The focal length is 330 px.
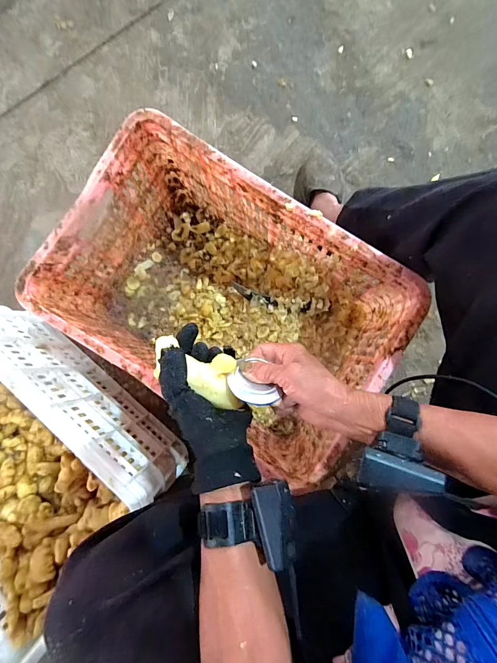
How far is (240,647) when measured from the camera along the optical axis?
0.26 meters

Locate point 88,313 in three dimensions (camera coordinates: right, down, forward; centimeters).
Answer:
(-31.1, -3.5, 63.7)

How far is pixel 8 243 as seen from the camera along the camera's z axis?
0.77m

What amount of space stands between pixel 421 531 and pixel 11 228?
3.169 feet

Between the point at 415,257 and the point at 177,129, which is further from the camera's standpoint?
the point at 177,129

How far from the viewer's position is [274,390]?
1.128 ft

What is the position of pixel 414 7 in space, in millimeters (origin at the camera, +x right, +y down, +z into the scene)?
(395, -771, 781)

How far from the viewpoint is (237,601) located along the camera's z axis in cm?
27.9

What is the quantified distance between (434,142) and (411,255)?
489 mm

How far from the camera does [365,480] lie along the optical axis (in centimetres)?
27.4

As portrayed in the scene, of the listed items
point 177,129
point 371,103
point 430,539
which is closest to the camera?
point 430,539

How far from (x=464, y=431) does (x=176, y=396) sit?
0.26m

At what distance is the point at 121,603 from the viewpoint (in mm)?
289

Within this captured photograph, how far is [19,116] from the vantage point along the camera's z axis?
31.07 inches

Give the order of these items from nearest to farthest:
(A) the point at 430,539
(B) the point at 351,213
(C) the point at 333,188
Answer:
1. (A) the point at 430,539
2. (B) the point at 351,213
3. (C) the point at 333,188

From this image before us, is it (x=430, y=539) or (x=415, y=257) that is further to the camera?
(x=415, y=257)

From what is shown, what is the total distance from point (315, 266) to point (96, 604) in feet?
1.77

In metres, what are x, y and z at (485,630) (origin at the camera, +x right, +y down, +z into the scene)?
(0.142, 0.179, 0.196)

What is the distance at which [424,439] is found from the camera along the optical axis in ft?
0.95

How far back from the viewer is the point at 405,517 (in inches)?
13.42

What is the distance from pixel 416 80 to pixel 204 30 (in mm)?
515

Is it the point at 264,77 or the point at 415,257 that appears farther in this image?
the point at 264,77

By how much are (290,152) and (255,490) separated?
73.5cm
